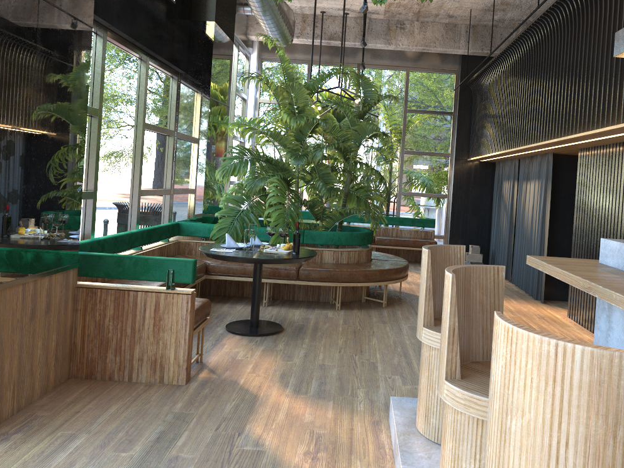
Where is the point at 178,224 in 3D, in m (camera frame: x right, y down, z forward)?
(-1.57, -0.12, 6.81)

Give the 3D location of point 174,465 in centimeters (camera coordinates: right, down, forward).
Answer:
(-66, 113, 291)

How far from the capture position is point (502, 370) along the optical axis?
137 centimetres

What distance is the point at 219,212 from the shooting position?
21.8ft

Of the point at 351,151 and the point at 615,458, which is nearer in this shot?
the point at 615,458

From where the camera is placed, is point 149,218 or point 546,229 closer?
point 149,218

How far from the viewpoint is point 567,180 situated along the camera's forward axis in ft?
24.2

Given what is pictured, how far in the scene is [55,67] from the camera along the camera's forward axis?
11.3 ft

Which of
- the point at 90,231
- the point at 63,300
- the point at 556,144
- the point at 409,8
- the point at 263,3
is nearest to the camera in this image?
the point at 63,300

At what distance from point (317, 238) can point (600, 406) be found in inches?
219

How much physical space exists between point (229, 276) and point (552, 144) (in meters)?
3.92

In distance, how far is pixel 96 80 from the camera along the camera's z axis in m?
4.83

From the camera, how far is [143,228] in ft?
19.1

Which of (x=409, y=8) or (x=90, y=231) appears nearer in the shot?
(x=90, y=231)

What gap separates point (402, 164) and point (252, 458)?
8.42 meters

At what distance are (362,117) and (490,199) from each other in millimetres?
4340

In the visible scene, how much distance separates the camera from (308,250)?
5.58m

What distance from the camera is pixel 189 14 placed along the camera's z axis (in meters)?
6.63

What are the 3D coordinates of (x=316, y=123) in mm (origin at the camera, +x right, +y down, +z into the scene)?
(56, -1386, 6953)

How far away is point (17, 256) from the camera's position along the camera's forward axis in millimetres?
3277

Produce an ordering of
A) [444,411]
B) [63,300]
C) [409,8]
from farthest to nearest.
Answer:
[409,8], [63,300], [444,411]

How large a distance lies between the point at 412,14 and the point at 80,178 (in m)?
7.26

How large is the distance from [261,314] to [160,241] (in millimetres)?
1493
